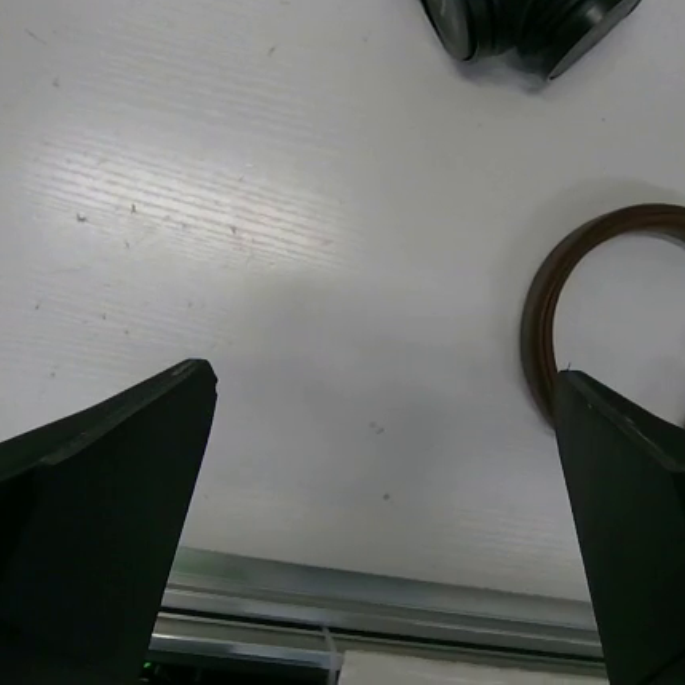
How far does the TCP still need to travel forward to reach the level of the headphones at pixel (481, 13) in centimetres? Approx. 21.0 cm
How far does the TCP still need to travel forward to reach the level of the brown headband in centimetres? Approx. 17.8 cm
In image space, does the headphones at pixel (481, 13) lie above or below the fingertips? Above
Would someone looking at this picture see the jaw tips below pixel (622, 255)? Yes
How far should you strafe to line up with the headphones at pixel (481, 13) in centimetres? Right: 4.0 cm
